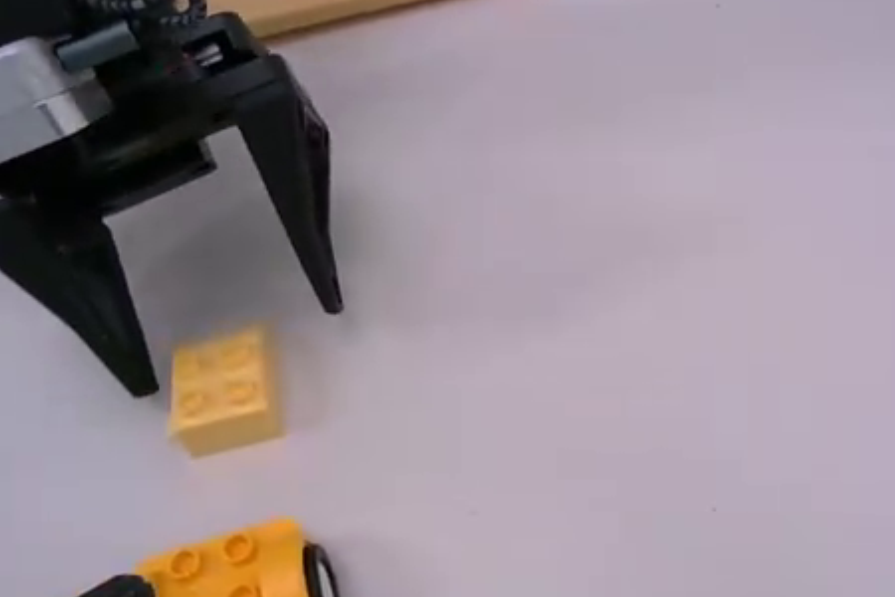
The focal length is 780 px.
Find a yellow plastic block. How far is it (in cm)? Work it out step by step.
Pixel: (227, 408)
Edge pixels: (208, 341), (234, 445)
Span in pixels = sqrt((234 - 208)^2 + (445 - 341)^2) = 107 px
Real span ≈ 3.9 cm
Depth = focal length * real span / span in pixels = 780 * 3.9 / 107 = 28.4 cm
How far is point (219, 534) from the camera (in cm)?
25.5
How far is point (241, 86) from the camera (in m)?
0.25
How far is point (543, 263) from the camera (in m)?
0.32
